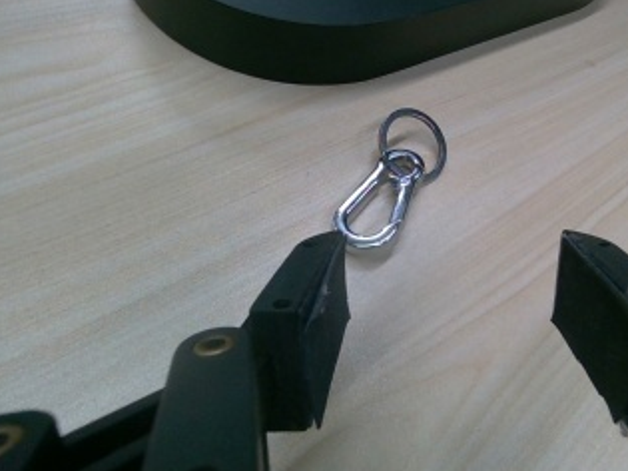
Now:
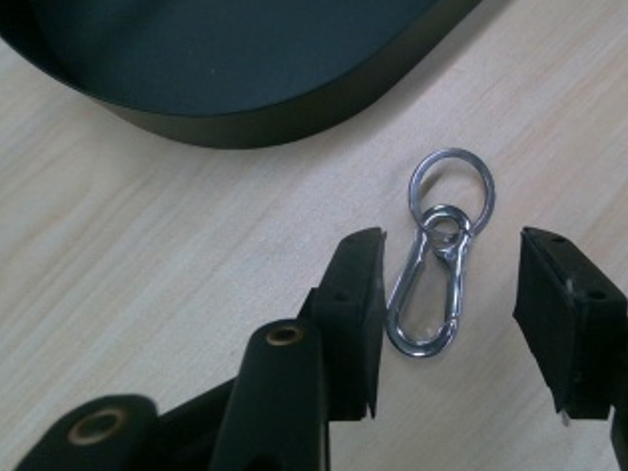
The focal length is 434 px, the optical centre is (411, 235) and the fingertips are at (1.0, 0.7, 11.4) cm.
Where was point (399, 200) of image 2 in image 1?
[368, 145]
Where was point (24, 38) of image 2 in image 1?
out of view
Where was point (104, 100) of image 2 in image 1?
out of view
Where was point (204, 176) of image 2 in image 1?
[210, 83]
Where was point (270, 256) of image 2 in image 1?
[246, 150]
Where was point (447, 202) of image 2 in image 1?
[408, 153]
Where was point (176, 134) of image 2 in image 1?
[194, 43]
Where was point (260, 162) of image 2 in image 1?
[259, 89]
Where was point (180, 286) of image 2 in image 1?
[152, 149]
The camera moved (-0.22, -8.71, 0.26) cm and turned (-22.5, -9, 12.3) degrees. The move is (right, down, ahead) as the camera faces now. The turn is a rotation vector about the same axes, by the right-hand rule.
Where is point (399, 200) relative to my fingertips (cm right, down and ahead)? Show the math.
In image 1: (368, 145)
Lens distortion: small
With the camera's turn undone = (368, 145) rotated by (22.5, 9, -12.3) degrees = (393, -51)
Shift in y = -51 - 200 = -251 px
Pixels from centre = -51 - 235 = -286 px
Depth = (focal length * move down - pixels from centre * move ahead) / shift = (434 * (-8.71) - (-286) * 0.26) / (-251) = (-3780.14 - (-74.36)) / (-251) = -3705.78 / (-251) = 14.8 cm
Right of the camera = (x - centre x) * depth / focal length = (399 - 411) * 14.8 / 434 = -0.4 cm
Down from the camera = (y - centre y) * depth / focal length = (200 - 235) * 14.8 / 434 = -1.2 cm
Offset = (right, down, depth) - fingertips = (-0.4, -1.2, 14.8) - (1.0, 0.7, 11.4) = (-1.4, -1.9, 3.4) cm
Between the fingers? no
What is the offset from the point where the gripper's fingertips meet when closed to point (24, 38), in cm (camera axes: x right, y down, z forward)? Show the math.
In image 1: out of view, so can't triangulate
Depth by eye ~ 13.6 cm
Right of the camera = (x - centre x) * depth / focal length = (24 - 411) * 13.6 / 434 = -12.1 cm
Down from the camera = (y - centre y) * depth / focal length = (38 - 235) * 13.6 / 434 = -6.2 cm
Offset = (right, down, depth) - fingertips = (-12.1, -6.2, 13.6) - (1.0, 0.7, 11.4) = (-13.1, -6.9, 2.2) cm
Between the fingers? no
